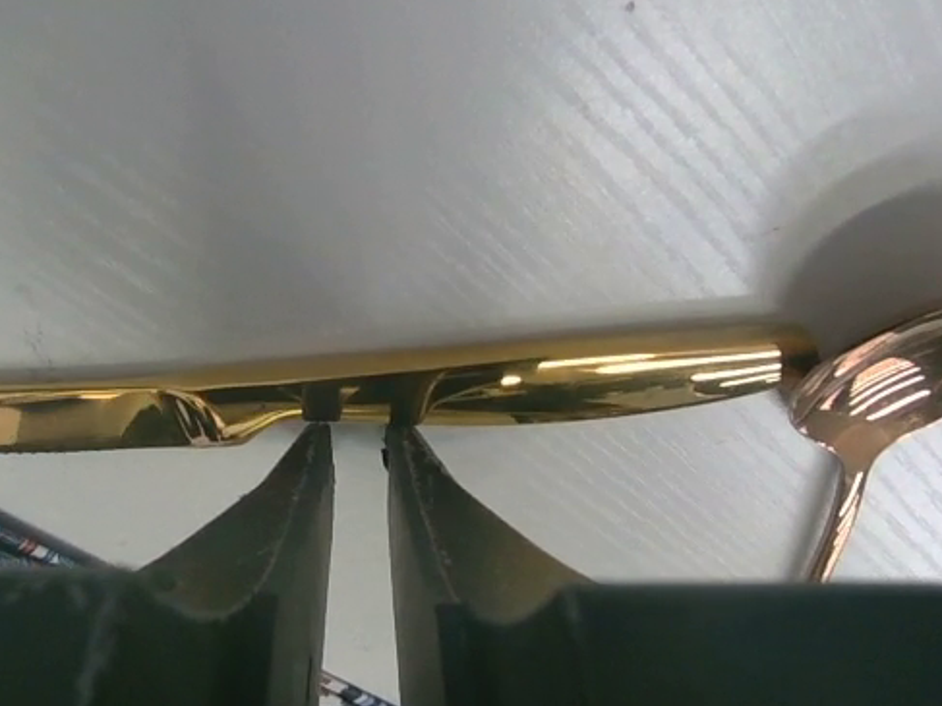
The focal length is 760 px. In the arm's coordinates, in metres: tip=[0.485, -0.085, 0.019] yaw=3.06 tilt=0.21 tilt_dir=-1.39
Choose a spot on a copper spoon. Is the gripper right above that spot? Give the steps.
Copper spoon: at (915, 374)
Where the gripper would land: (358, 433)
Gap right in the picture ≈ 0.097 m
Gap up in the picture ≈ 0.022 m
Picture right, in the arm's axes = (cos(yaw), sin(yaw)) = (cos(3.06), sin(3.06)) = (-0.997, 0.082)
Picture up, in the arm's axes = (-sin(yaw), cos(yaw)) = (-0.082, -0.997)
Move = gap right × picture right + gap up × picture up = 0.097 × (-0.997, 0.082) + 0.022 × (-0.082, -0.997) = (-0.099, -0.014) m
Goal = tip + move = (0.485, -0.085) + (-0.099, -0.014) = (0.386, -0.099) m
Length of the move = √((-0.099)² + (-0.014)²) = 0.100 m
Lined up (within 0.02 m)? 0.100 ≥ 0.02, so no
